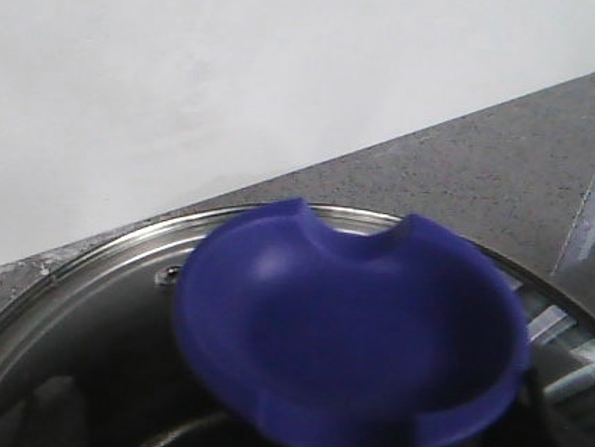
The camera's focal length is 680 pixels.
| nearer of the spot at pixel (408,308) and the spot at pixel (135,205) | The spot at pixel (408,308) |
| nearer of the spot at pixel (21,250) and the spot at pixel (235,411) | The spot at pixel (235,411) |
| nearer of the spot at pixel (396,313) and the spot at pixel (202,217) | The spot at pixel (396,313) |
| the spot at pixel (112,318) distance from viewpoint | 7.7 inches |
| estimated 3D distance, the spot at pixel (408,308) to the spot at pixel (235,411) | 1.7 inches |
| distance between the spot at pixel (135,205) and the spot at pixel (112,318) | 9.8 inches |
